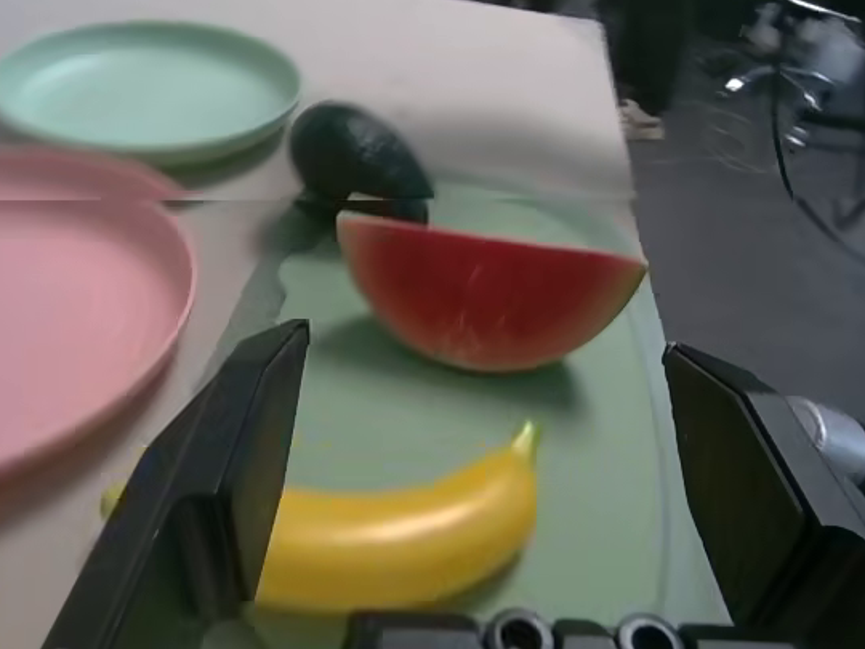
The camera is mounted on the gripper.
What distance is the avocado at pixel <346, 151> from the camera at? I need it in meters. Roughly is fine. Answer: 0.33 metres
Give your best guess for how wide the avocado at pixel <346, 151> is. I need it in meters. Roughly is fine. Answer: 0.06 metres
